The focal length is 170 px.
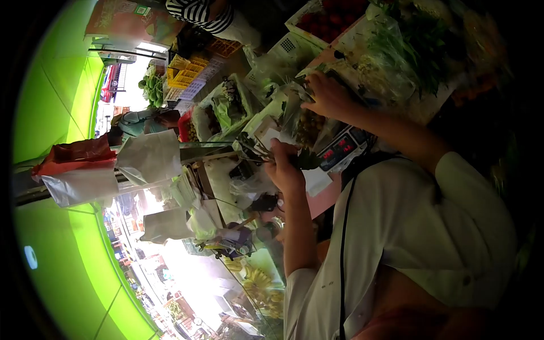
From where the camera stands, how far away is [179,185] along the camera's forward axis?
702 millimetres

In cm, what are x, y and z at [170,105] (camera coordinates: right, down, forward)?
(-195.9, -119.5, 254.9)

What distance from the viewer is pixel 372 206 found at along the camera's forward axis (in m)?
0.296

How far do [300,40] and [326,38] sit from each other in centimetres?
20.3

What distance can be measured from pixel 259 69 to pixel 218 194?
2.538 ft

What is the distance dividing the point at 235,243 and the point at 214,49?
2.178 meters

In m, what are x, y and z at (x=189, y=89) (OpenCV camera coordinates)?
(-1.463, -1.347, 2.369)

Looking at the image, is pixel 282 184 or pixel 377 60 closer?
pixel 282 184

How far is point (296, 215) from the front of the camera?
0.405 metres

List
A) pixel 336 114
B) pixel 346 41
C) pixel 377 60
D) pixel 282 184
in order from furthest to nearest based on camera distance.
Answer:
pixel 346 41 → pixel 377 60 → pixel 336 114 → pixel 282 184

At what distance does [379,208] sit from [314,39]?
3.069 ft

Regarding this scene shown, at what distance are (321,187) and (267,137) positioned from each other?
337 millimetres

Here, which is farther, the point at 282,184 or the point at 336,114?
the point at 336,114

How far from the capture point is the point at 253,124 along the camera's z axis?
0.914 meters

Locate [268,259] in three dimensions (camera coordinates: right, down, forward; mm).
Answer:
(-82, 727, 1301)

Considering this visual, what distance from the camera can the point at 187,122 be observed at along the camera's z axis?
53.76 inches

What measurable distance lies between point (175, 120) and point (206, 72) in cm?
113.6

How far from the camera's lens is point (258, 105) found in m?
1.071

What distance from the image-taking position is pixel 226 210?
905 mm

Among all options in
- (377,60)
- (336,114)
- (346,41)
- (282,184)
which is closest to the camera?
(282,184)

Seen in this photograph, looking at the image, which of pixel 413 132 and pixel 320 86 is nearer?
pixel 320 86

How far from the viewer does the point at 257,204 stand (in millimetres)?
964

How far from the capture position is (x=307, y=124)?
629 millimetres
